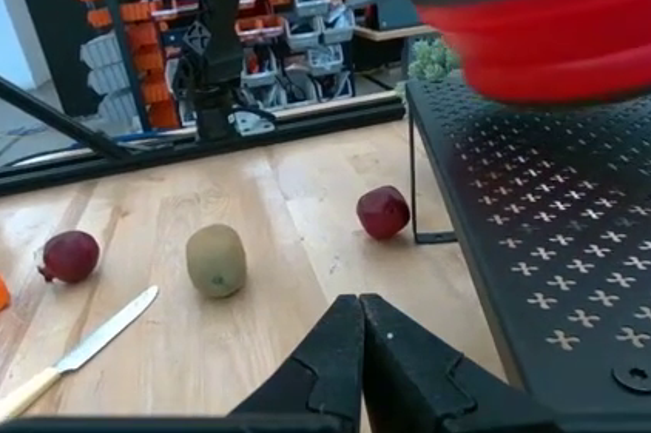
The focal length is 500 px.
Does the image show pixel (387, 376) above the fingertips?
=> no
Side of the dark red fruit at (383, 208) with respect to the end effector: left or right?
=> right
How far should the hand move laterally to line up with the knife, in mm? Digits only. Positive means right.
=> -198
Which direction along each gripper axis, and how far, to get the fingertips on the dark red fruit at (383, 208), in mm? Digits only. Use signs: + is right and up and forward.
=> [54, -77, 310]
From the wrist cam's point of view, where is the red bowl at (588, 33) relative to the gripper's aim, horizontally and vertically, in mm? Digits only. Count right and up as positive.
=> [102, 60]
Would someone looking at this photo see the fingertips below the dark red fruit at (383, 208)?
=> yes
